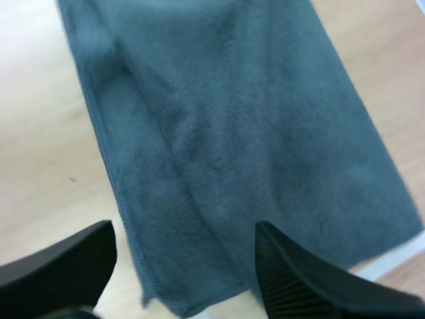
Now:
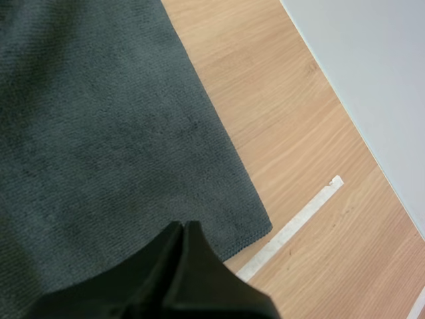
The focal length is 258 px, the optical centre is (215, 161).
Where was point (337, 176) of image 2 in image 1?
out of view
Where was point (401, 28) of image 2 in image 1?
out of view
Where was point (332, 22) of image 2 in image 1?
out of view
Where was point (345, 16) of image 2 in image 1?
out of view
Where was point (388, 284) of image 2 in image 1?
out of view
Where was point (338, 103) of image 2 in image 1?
out of view
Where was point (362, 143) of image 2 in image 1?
out of view
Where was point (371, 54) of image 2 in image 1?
out of view
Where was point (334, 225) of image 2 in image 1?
out of view
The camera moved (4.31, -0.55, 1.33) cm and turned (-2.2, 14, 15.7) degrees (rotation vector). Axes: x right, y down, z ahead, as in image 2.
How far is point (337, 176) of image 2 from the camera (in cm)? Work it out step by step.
Same point in image 1: out of view, so can't triangulate
Depth by eye ≈ 25.9 cm
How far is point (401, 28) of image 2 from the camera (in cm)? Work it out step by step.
Same point in image 1: out of view, so can't triangulate
Depth by eye ≈ 32.6 cm
